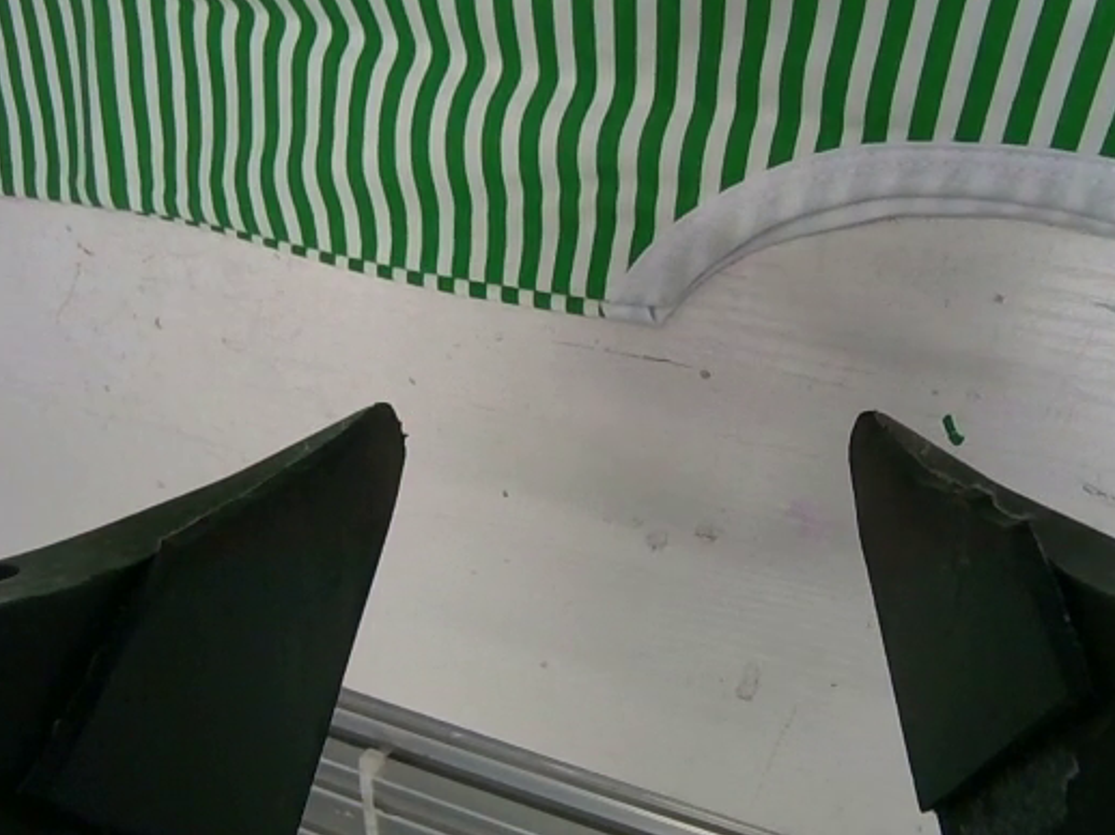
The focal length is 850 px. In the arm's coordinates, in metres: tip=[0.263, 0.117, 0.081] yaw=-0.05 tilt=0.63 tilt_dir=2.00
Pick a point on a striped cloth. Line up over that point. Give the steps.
Striped cloth: at (459, 46)
Where the gripper would land: (722, 320)
Error right in the image ≈ -0.067 m
Error up in the image ≈ 0.064 m
Image right, in the arm's axes = (cos(yaw), sin(yaw)) = (cos(-0.05), sin(-0.05)) = (0.999, -0.050)
Image up, in the arm's axes = (-sin(yaw), cos(yaw)) = (0.050, 0.999)
Move = error right × image right + error up × image up = -0.067 × (0.999, -0.050) + 0.064 × (0.050, 0.999) = (-0.064, 0.067) m
Goal = tip + move = (0.263, 0.117) + (-0.064, 0.067) = (0.199, 0.184) m
Distance to move = √((-0.064)² + 0.067²) = 0.093 m
Lined up already (within 0.02 m)? 0.093 ≥ 0.02, so no
